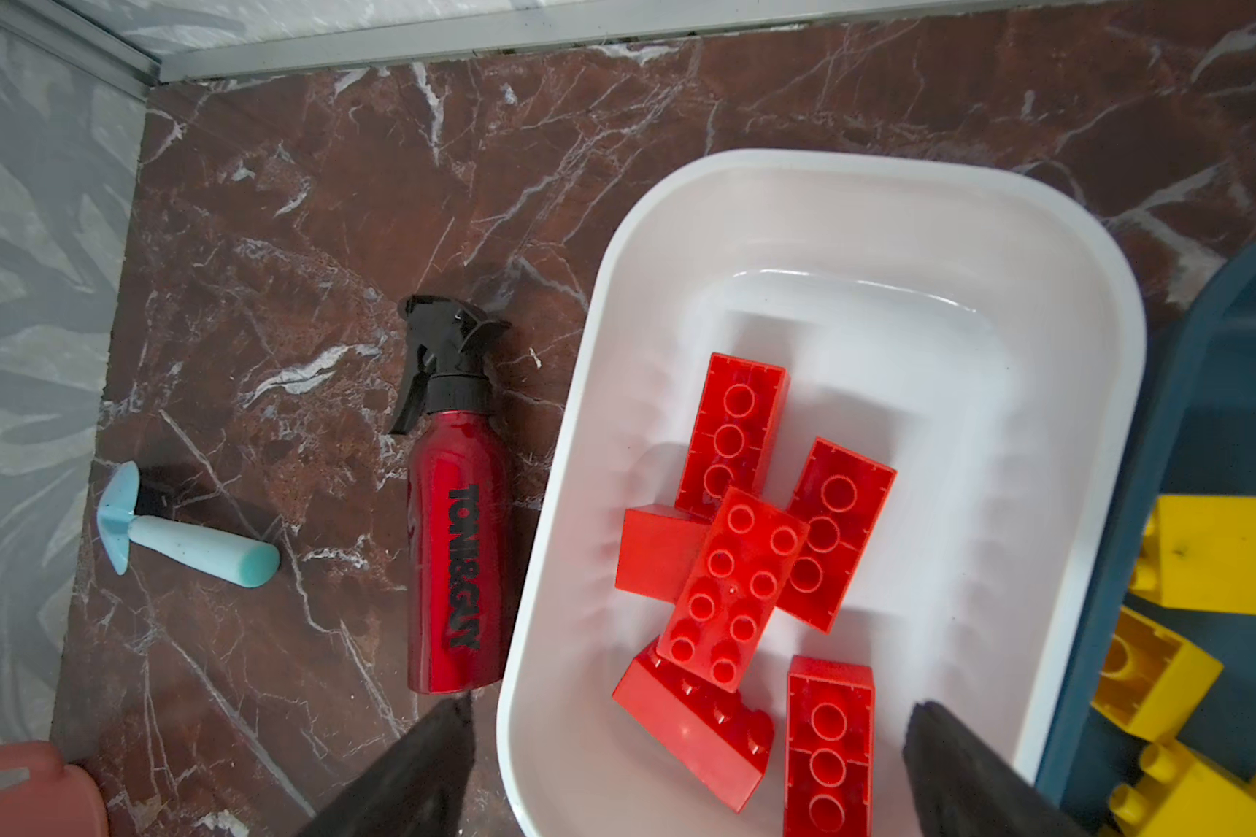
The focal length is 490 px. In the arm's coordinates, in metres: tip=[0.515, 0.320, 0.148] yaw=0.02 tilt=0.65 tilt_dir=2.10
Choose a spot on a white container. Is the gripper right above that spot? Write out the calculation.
White container: pixel (833, 162)
Going straight down, the gripper lands at: (760, 613)
Gap right in the image ≈ 0.030 m
Gap up in the image ≈ 0.137 m
Image right, in the arm's axes = (cos(yaw), sin(yaw)) = (cos(0.02), sin(0.02)) = (1.000, 0.020)
Image up, in the arm's axes = (-sin(yaw), cos(yaw)) = (-0.020, 1.000)
Move = gap right × image right + gap up × image up = 0.030 × (1.000, 0.020) + 0.137 × (-0.020, 1.000) = (0.027, 0.138) m
Goal = tip + move = (0.515, 0.320) + (0.027, 0.138) = (0.542, 0.458) m
Distance to move = √(0.027² + 0.138²) = 0.141 m
Lined up (within 0.02 m)? 0.141 ≥ 0.02, so no
